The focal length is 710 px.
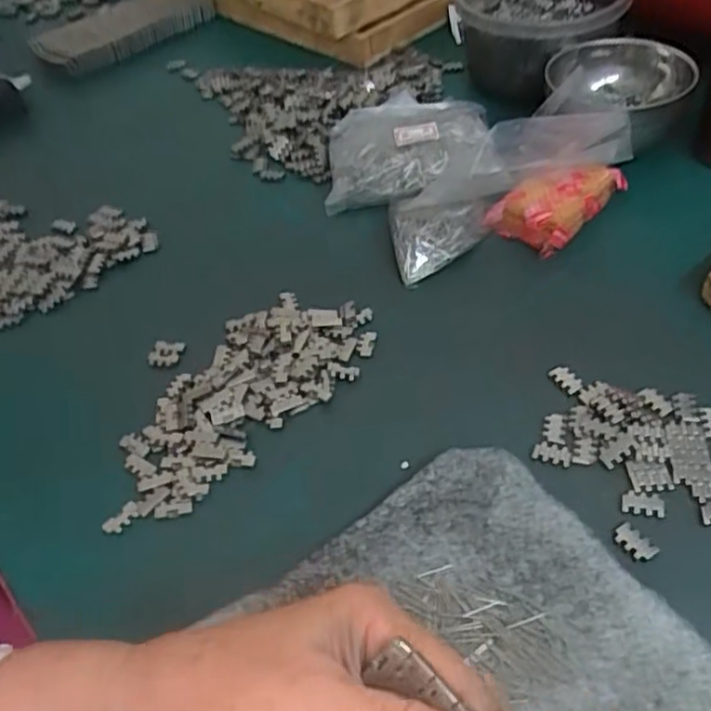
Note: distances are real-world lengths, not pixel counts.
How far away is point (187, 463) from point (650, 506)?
0.246 metres

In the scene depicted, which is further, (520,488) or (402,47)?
(402,47)

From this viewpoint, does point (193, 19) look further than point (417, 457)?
Yes

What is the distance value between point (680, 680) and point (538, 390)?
173mm

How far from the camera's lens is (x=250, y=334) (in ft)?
1.512

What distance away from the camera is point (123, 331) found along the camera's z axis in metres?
0.491

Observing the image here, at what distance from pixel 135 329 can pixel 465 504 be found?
0.878 feet

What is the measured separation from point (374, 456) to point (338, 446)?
0.073 feet

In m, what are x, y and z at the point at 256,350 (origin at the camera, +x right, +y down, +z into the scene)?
(-0.062, -0.002, 0.449)

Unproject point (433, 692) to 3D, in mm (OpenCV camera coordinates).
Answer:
(24, 104, 211)

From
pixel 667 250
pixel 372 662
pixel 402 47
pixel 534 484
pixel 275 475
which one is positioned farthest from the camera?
pixel 402 47

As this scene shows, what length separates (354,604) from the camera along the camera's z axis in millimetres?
234

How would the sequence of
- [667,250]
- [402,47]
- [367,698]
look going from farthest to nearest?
[402,47] → [667,250] → [367,698]

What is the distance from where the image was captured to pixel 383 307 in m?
0.483

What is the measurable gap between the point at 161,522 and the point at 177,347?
12.8cm

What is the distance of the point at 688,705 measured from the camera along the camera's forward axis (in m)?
0.273

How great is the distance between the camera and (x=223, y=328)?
0.470 metres

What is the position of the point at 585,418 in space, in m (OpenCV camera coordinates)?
(0.127, 0.035, 0.385)

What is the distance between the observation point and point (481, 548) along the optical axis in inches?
13.07

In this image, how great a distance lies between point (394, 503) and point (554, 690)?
0.375 feet

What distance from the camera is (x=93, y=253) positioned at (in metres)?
0.548

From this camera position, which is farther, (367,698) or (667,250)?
(667,250)

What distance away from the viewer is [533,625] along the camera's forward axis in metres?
0.303
